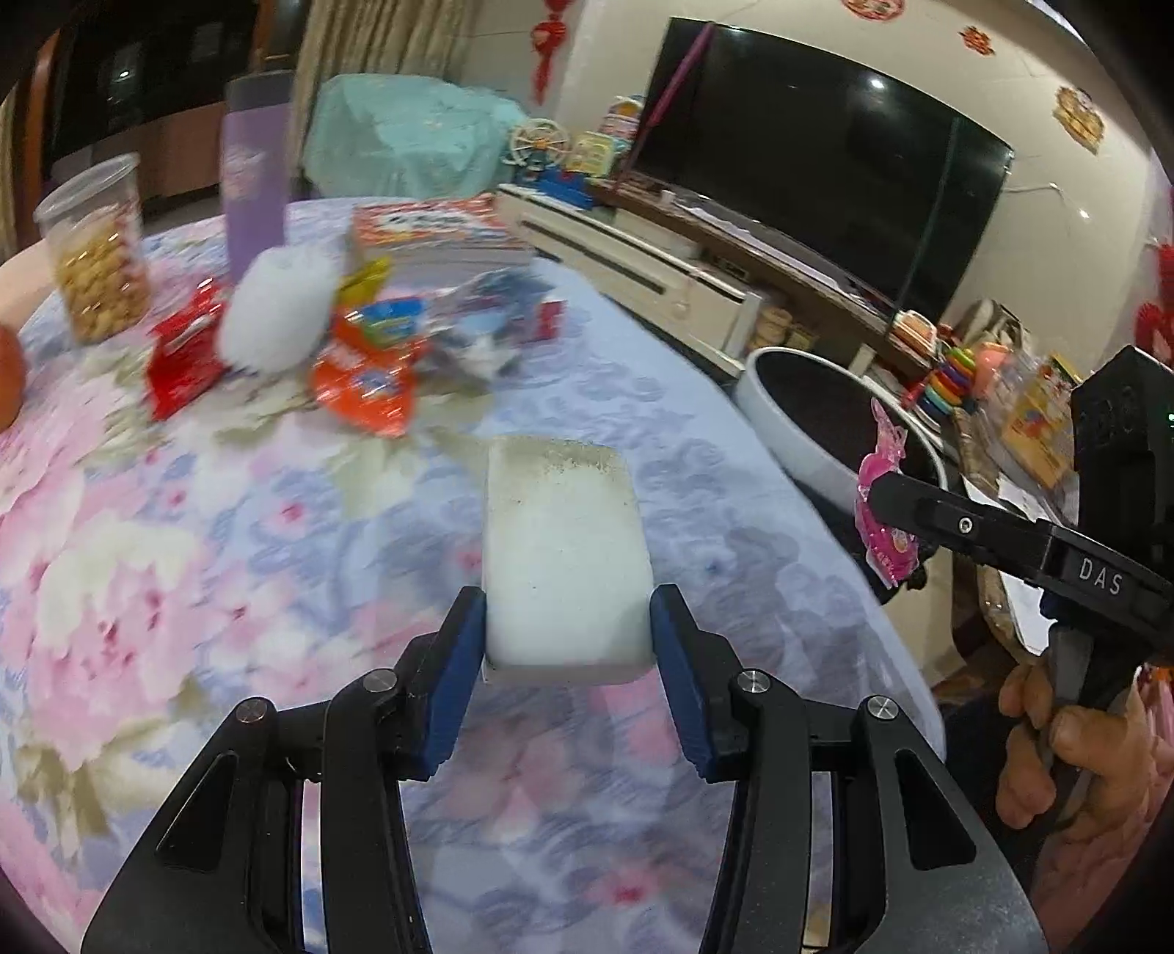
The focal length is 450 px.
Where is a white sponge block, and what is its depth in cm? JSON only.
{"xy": [564, 555], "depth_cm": 12.3}
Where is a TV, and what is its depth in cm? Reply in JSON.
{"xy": [805, 140], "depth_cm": 91.6}
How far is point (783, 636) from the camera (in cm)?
18.2
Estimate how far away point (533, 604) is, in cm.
11.2
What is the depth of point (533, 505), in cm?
13.2
